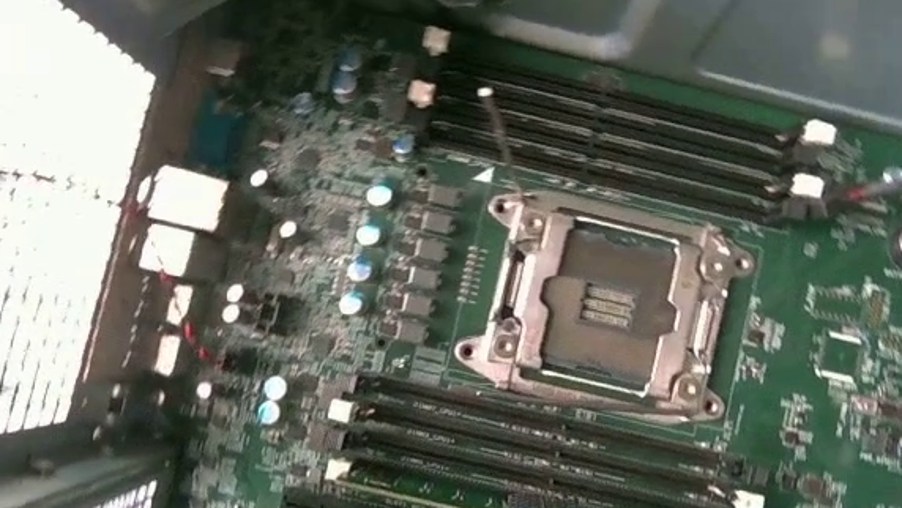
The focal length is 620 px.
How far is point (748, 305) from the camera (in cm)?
23.6
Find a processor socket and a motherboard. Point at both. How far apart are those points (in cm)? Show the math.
Processor socket: at (607, 308), depth ~ 23.3 cm
Motherboard: at (524, 268), depth ~ 23.0 cm
Offset in the image plane ~ 3.5 cm
Depth offset = 23.3 - 23.0 = 0.3 cm
Total distance = sqrt(offset in the image plane**2 + depth offset**2) = sqrt(3.5**2 + 0.3**2) = 3.5 cm
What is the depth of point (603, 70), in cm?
23.8
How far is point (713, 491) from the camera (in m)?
0.228
